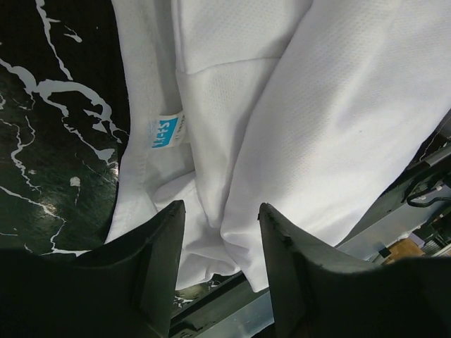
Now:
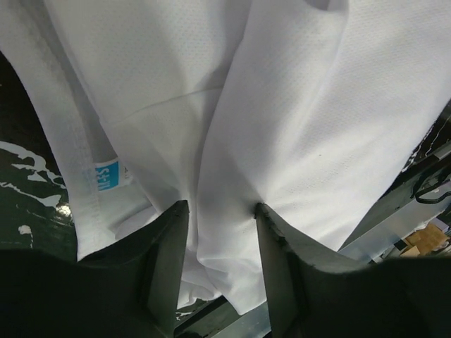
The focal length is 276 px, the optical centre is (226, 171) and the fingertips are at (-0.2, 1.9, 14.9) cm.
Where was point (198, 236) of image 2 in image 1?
[225, 211]
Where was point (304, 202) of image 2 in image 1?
[330, 182]
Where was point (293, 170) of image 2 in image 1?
[335, 143]
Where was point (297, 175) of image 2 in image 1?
[336, 149]
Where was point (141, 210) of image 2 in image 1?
[179, 176]
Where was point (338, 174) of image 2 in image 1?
[368, 153]
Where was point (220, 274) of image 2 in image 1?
[241, 249]
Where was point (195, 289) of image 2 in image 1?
[214, 265]
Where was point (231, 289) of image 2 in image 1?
[250, 264]
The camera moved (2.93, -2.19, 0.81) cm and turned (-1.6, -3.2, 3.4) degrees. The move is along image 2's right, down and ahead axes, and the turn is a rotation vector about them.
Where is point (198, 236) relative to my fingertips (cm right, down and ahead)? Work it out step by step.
Same point in image 1: (225, 211)
Lens distortion: small
Without the rotation = (225, 211) rotated by (1.6, 3.2, -3.4) degrees = (243, 203)
Parallax in x = 243 - 198 = 45 px
Pixels from centre = 243 - 226 = 17 px
Depth = (focal length * move right - pixels from centre * move ahead) / parallax = (276 * 2.93 - 17 * 0.81) / 45 = (808.68 - 13.77) / 45 = 794.91 / 45 = 17.7 cm
Right of the camera = (x - centre x) * depth / focal length = (198 - 226) * 17.7 / 276 = -1.8 cm
Down from the camera = (y - centre y) * depth / focal length = (236 - 171) * 17.7 / 276 = 4.2 cm
Offset = (right, down, depth) - fingertips = (-1.8, 4.2, 17.7) - (-0.2, 1.9, 14.9) = (-1.6, 2.3, 2.8) cm
Is that point where the fingertips would close? no
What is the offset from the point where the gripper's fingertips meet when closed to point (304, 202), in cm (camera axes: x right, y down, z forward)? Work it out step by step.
Same point in image 1: (330, 182)
Lens distortion: small
Without the rotation = (330, 182) rotated by (1.6, 3.2, -3.4) degrees = (348, 168)
Parallax in x = 348 - 304 = 44 px
Pixels from centre = 348 - 226 = 122 px
Depth = (focal length * move right - pixels from centre * move ahead) / parallax = (276 * 2.93 - 122 * 0.81) / 44 = (808.68 - 98.82) / 44 = 709.86 / 44 = 16.1 cm
Right of the camera = (x - centre x) * depth / focal length = (304 - 226) * 16.1 / 276 = 4.6 cm
Down from the camera = (y - centre y) * depth / focal length = (202 - 171) * 16.1 / 276 = 1.8 cm
Offset = (right, down, depth) - fingertips = (4.6, 1.8, 16.1) - (-0.2, 1.9, 14.9) = (4.8, -0.1, 1.2) cm
Is that point where the fingertips would close? maybe
